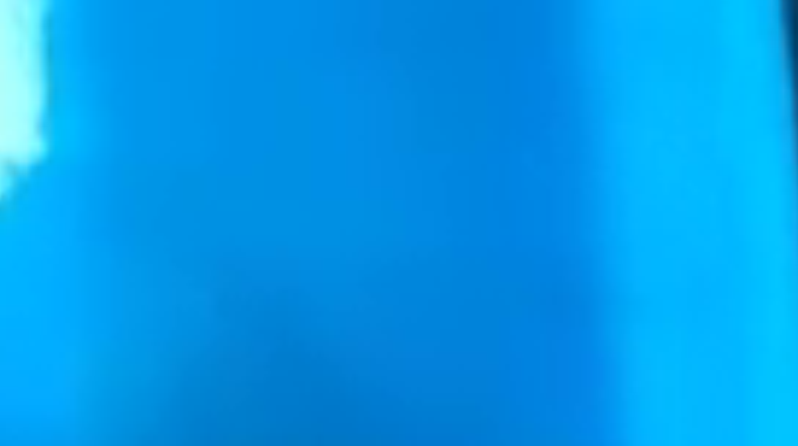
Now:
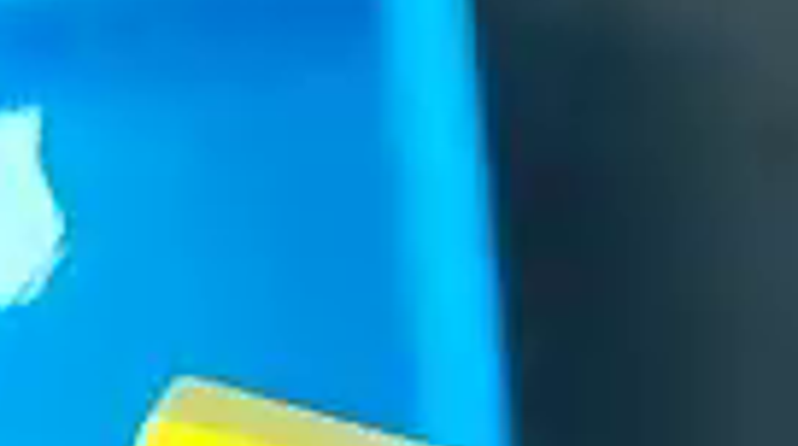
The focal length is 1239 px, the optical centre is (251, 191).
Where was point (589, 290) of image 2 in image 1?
hidden
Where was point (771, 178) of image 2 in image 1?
out of view
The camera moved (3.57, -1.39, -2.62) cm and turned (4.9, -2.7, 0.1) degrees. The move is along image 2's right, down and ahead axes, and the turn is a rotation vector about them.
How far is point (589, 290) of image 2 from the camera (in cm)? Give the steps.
In image 1: hidden, so can't triangulate
Depth ≈ 22.6 cm
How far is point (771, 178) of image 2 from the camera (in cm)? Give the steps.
In image 1: out of view, so can't triangulate
Depth ≈ 22.5 cm
